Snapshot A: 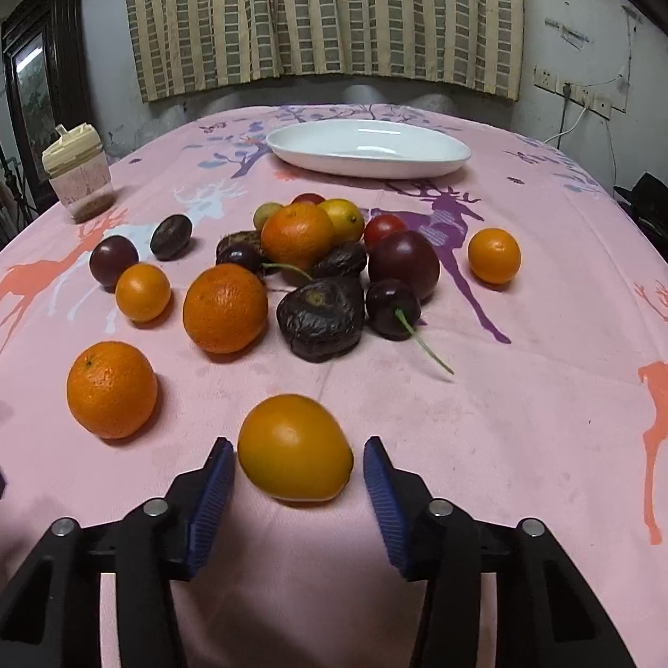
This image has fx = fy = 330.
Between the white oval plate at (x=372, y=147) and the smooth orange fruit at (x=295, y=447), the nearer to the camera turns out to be the smooth orange fruit.
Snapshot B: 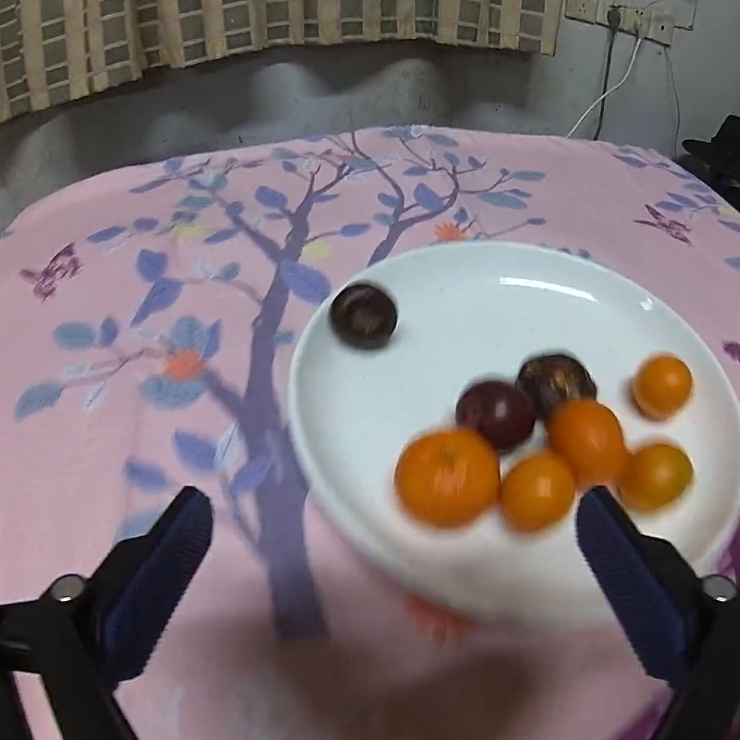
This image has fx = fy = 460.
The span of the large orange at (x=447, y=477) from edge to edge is 4.4 cm.
